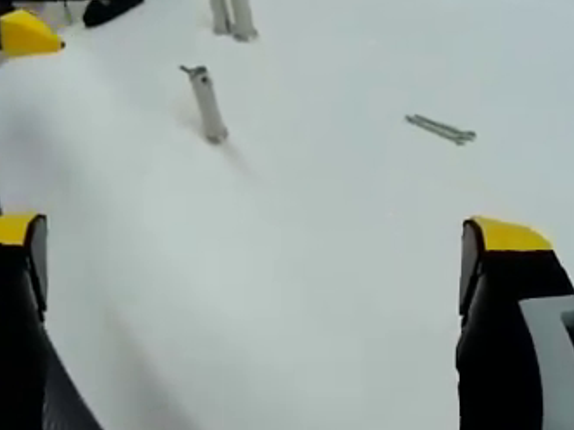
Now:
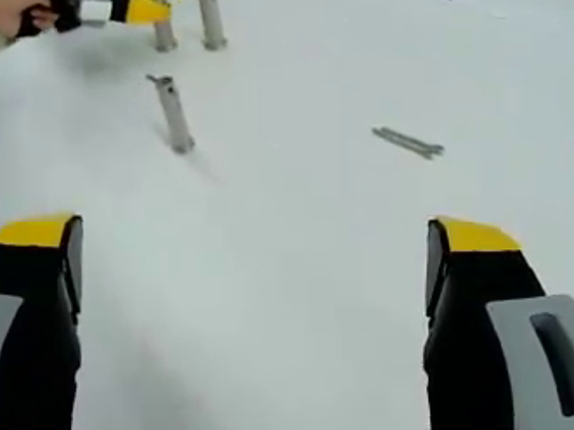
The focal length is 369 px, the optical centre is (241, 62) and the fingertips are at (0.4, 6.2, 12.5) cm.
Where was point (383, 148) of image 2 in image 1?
[414, 136]
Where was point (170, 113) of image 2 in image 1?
[204, 103]
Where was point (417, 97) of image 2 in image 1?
[446, 84]
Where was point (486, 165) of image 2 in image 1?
[515, 152]
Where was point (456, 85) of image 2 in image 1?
[485, 72]
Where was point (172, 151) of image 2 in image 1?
[206, 141]
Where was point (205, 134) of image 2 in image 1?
[236, 124]
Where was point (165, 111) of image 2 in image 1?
[199, 102]
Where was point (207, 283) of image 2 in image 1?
[241, 272]
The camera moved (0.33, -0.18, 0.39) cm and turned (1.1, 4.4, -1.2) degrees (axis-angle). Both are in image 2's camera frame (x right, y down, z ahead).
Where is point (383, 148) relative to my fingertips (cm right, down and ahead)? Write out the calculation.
Match in image 1: (414, 136)
Lens distortion: too large to triangulate
Estimated depth ≈ 25.0 cm
Right of the camera ≈ 10.3 cm
Down from the camera ≈ 6.3 cm
From the fingertips = (right, down, depth) - fingertips = (10.3, 6.3, 25.0) - (0.4, 6.2, 12.5) = (9.9, 0.1, 12.5) cm
Would closing now pinch that exact spot? no
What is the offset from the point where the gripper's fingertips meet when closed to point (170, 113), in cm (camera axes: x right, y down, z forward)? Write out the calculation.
Match in image 1: (204, 103)
Lens distortion: small
With the camera's turn undone = (204, 103) rotated by (-1.1, -4.4, 1.2) degrees = (174, 110)
Shift in x = 174 - 170 = 4 px, too small to triangulate
Estimated depth ≈ 25.7 cm
Right of the camera ≈ -5.1 cm
Down from the camera ≈ 3.7 cm
From the fingertips = (right, down, depth) - fingertips = (-5.1, 3.7, 25.7) - (0.4, 6.2, 12.5) = (-5.5, -2.5, 13.2) cm
Would closing now pinch that exact spot? no
